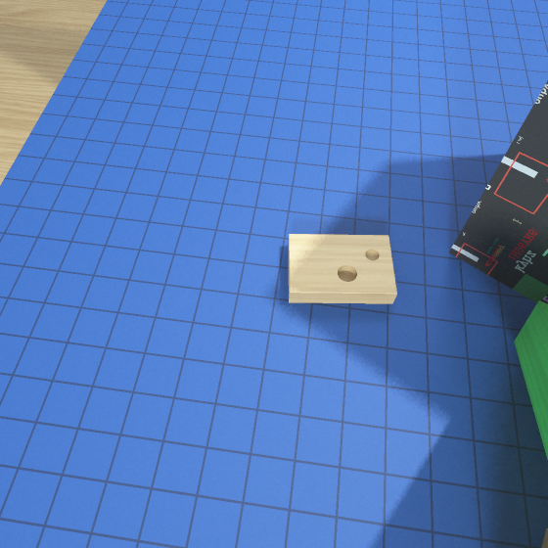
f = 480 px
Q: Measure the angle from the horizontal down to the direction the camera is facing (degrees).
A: 59
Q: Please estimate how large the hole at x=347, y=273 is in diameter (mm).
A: 12
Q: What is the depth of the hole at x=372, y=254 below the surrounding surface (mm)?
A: 3
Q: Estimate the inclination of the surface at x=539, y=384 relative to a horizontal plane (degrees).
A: 90
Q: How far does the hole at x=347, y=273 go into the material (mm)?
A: 6
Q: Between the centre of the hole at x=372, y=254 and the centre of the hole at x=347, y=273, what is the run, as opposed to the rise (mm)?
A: 21
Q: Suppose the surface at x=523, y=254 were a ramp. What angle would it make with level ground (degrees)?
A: 90
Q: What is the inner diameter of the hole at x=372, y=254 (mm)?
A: 8
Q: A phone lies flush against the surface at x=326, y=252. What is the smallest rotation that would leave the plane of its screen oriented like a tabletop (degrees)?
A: 0
